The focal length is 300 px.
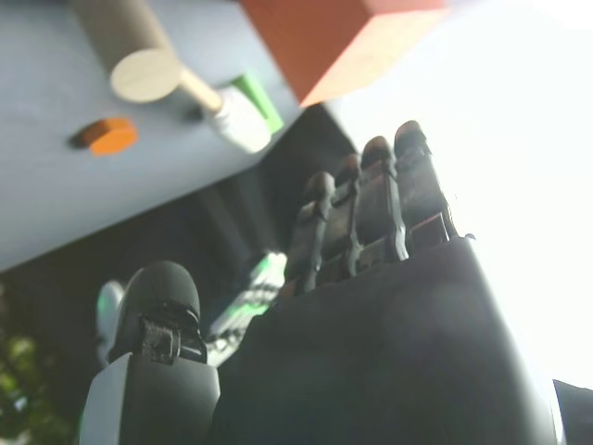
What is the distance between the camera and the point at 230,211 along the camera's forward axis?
0.845 metres

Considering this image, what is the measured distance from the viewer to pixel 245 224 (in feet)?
2.792
